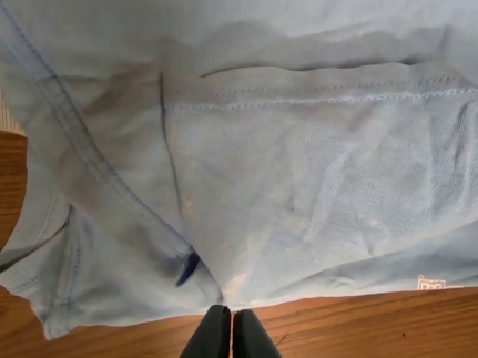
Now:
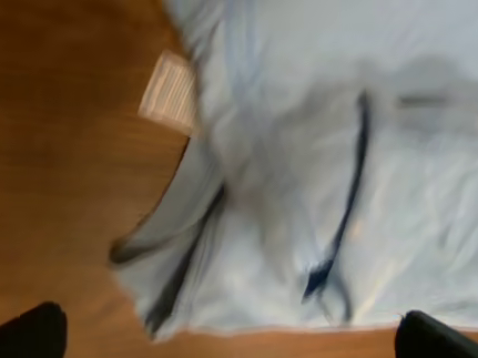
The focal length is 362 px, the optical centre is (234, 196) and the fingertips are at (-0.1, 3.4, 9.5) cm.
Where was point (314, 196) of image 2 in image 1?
[140, 180]
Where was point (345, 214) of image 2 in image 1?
[177, 194]
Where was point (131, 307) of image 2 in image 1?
[28, 307]
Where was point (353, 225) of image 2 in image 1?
[184, 204]
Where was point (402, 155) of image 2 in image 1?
[203, 126]
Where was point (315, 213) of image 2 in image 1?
[149, 197]
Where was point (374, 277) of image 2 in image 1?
[232, 252]
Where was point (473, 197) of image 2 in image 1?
[303, 158]
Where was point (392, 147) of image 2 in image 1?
[190, 120]
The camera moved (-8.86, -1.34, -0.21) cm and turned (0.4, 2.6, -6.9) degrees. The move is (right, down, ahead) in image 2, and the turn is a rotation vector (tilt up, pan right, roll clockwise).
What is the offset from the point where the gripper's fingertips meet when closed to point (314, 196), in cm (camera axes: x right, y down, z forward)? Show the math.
Match in image 1: (140, 180)
Lens distortion: small
Without the rotation = (140, 180) rotated by (-0.4, -2.6, 6.9) degrees = (125, 170)
Shift in x = 125 − 314 = -189 px
Pixels from centre = 125 − 234 = -109 px
Depth = (focal length × move right − pixels from centre × move ahead) / shift = (362 × (-8.86) − (-109) × (-0.21)) / (-189) = (-3207.32 − 22.89) / (-189) = -3230.21 / (-189) = 17.1 cm
Right of the camera = (x − centre x) × depth / focal length = (314 − 234) × 17.1 / 362 = 3.8 cm
Down from the camera = (y − centre y) × depth / focal length = (196 − 196) × 17.1 / 362 = 0.0 cm
From the fingertips = (right, down, depth) − fingertips = (3.8, 0.0, 17.1) − (-0.1, 3.4, 9.5) = (3.9, -3.4, 7.6) cm
Between the fingers? no
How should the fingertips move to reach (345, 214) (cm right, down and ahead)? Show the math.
Match in image 1: (177, 194)
Lens distortion: small
Without the rotation = (177, 194) rotated by (-0.4, -2.6, 6.9) degrees = (161, 189)
Shift in x = 161 − 345 = -184 px
Pixels from centre = 161 − 234 = -73 px
Depth = (focal length × move right − pixels from centre × move ahead) / shift = (362 × (-8.86) − (-73) × (-0.21)) / (-184) = (-3207.32 − 15.33) / (-184) = -3222.65 / (-184) = 17.5 cm
Right of the camera = (x − centre x) × depth / focal length = (345 − 234) × 17.5 / 362 = 5.4 cm
Down from the camera = (y − centre y) × depth / focal length = (214 − 196) × 17.5 / 362 = 0.9 cm
From the fingertips = (right, down, depth) − fingertips = (5.4, 0.9, 17.5) − (-0.1, 3.4, 9.5) = (5.5, -2.5, 8.0) cm
Between the fingers? no
